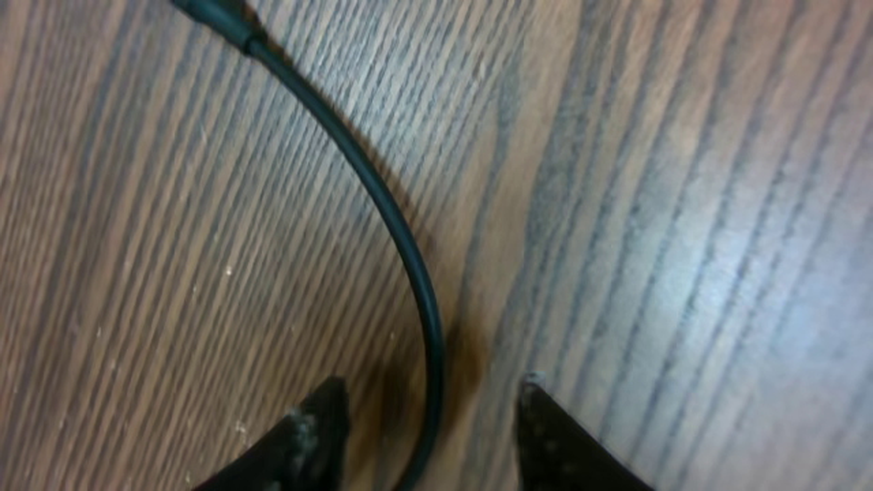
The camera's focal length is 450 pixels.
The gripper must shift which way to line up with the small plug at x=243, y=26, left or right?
left
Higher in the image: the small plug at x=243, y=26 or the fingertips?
the small plug at x=243, y=26
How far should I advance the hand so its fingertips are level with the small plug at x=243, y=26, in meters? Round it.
0.04 m
